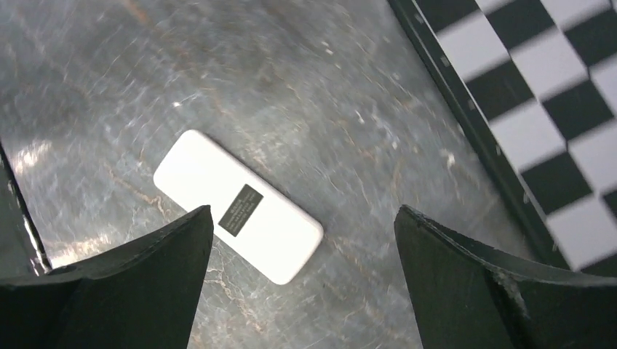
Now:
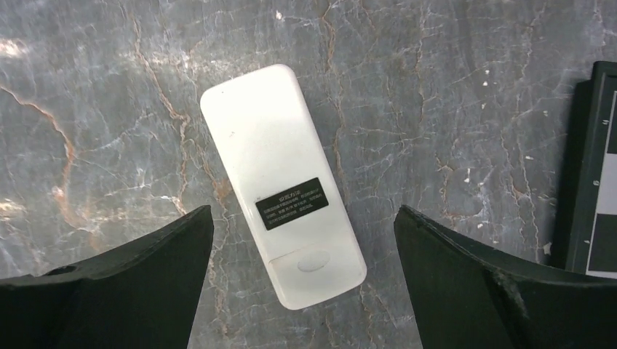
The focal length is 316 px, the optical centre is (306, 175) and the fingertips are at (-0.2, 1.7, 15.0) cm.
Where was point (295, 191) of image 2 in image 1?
[237, 201]
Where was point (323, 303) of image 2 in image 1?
[313, 269]
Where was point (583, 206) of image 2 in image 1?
[449, 82]
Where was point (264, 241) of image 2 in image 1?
[238, 245]
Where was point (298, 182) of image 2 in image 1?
[237, 194]
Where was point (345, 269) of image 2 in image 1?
[306, 235]
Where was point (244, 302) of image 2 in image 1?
[259, 299]
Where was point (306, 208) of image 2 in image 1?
[251, 207]
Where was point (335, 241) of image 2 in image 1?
[284, 218]
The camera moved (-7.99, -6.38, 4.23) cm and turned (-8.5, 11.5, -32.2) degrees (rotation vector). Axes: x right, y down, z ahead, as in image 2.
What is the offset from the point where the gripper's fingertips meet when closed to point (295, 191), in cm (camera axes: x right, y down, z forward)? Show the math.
Match in image 1: (237, 201)
Lens distortion: small
With the camera's turn undone = (237, 201) rotated by (8.5, -11.5, 32.2) degrees = (179, 94)
Shift in x = 179 - 295 = -116 px
Pixels from centre = 179 - 306 = -127 px
Depth = (focal length * move right - pixels from centre * move ahead) / shift = (316 * (-7.99) - (-127) * 4.23) / (-116) = (-2524.84 - (-537.21)) / (-116) = -1987.63 / (-116) = 17.1 cm
Right of the camera = (x - centre x) * depth / focal length = (295 - 306) * 17.1 / 316 = -0.6 cm
Down from the camera = (y - centre y) * depth / focal length = (191 - 175) * 17.1 / 316 = 0.9 cm
Offset = (right, down, depth) - fingertips = (-0.6, 0.9, 17.1) - (-0.2, 1.7, 15.0) = (-0.4, -0.8, 2.1) cm
Between the fingers? no
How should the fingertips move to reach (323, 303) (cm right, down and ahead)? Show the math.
Match in image 1: (313, 269)
Lens distortion: small
With the camera's turn undone = (313, 269) rotated by (8.5, -11.5, 32.2) degrees = (214, 196)
Shift in x = 214 - 323 = -109 px
Pixels from centre = 214 - 306 = -92 px
Depth = (focal length * move right - pixels from centre * move ahead) / shift = (316 * (-7.99) - (-92) * 4.23) / (-109) = (-2524.84 - (-389.16)) / (-109) = -2135.68 / (-109) = 19.6 cm
Right of the camera = (x - centre x) * depth / focal length = (323 - 306) * 19.6 / 316 = 1.1 cm
Down from the camera = (y - centre y) * depth / focal length = (303 - 175) * 19.6 / 316 = 7.9 cm
Offset = (right, down, depth) - fingertips = (1.1, 7.9, 19.6) - (-0.2, 1.7, 15.0) = (1.3, 6.2, 4.6) cm
Between the fingers? no
